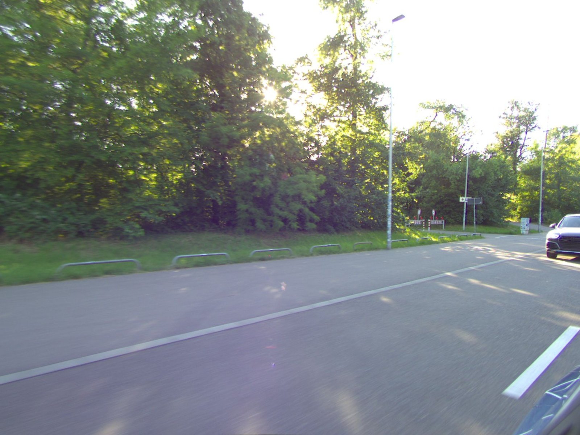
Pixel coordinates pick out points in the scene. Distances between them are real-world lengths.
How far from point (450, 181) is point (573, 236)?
2679 cm

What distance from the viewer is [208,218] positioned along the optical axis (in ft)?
62.0

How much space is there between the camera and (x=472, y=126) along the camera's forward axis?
152 feet

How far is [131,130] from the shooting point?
1453cm

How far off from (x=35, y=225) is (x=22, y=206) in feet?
2.35

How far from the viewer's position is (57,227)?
11.7 metres

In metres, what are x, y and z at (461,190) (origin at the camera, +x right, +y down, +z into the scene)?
(17.01, -2.63, 36.92)

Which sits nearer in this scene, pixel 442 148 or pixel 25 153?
pixel 25 153

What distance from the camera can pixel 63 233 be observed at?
40.2 feet

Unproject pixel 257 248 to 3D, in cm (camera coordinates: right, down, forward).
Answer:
(-132, 118, 1451)

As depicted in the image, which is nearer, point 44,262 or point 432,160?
point 44,262

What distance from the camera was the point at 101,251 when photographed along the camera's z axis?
1149 centimetres

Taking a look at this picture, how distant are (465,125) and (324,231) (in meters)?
27.3

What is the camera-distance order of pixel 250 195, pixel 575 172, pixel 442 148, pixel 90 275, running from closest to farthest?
pixel 90 275 → pixel 250 195 → pixel 442 148 → pixel 575 172

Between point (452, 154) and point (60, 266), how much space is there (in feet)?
155

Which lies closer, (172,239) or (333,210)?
(172,239)

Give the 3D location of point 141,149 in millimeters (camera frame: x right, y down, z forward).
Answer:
(-5485, -2423, 12978)

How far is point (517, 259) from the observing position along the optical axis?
12826 mm

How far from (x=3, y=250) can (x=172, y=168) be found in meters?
7.32

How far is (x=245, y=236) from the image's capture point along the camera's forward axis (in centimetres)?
1663

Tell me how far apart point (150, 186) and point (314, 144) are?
456 inches

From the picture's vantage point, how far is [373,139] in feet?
76.8

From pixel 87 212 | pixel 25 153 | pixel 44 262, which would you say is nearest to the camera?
pixel 44 262
